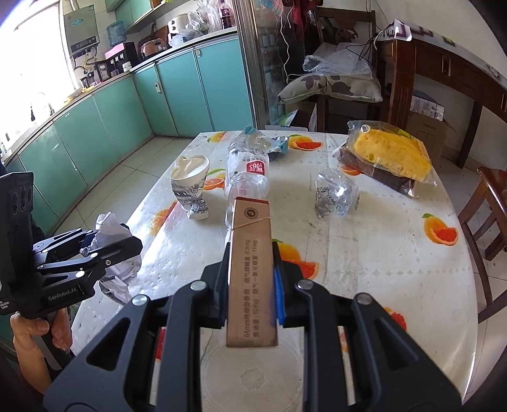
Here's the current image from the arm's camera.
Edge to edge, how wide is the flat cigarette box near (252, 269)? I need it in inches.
0.9 inches
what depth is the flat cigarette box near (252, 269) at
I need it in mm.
94 millimeters
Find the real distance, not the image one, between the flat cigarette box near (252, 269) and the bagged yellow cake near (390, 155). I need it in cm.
24.4 centimeters
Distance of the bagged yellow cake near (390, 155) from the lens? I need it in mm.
215 millimeters
